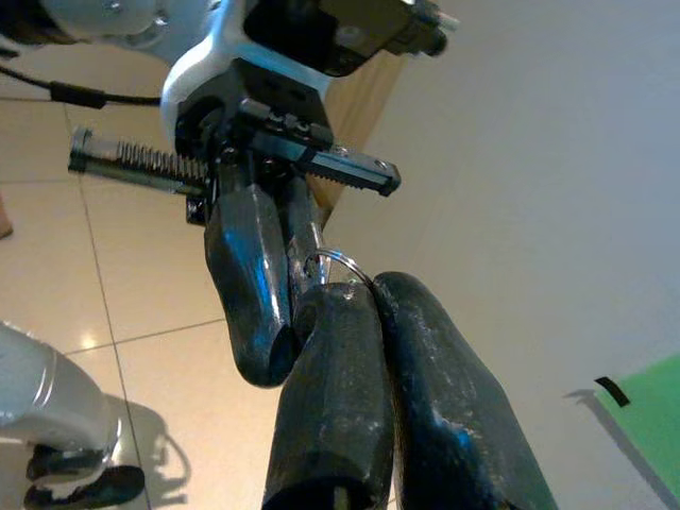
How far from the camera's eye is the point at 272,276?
10.8 centimetres

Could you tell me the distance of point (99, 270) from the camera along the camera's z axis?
3.290ft

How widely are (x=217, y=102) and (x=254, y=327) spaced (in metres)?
0.08

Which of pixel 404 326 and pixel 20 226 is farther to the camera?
pixel 20 226

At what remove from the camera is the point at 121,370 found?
88.7cm

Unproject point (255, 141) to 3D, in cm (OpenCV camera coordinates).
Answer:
(-2.6, -3.4, 13.7)

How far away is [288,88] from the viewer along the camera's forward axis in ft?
0.48

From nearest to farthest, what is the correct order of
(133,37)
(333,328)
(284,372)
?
(333,328)
(284,372)
(133,37)

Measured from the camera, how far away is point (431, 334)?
0.231 ft

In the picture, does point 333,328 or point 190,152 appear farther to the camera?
point 190,152

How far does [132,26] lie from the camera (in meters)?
0.20

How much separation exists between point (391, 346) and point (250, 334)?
0.132ft

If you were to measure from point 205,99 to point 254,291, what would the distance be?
7.4 centimetres

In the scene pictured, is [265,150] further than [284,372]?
Yes

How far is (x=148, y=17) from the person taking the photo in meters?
0.20

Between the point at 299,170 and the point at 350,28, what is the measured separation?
0.157 feet

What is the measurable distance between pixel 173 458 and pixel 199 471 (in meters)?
0.05

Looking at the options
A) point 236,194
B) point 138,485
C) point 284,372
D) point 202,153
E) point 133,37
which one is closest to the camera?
point 284,372

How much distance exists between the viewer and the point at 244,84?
134 millimetres

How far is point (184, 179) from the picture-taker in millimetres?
144

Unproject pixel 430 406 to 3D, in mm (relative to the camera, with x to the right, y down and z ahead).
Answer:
(13, 22, 60)

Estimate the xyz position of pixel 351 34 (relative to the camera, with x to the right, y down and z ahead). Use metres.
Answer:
(0.004, -0.067, 0.135)

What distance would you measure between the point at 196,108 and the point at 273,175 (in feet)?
0.11
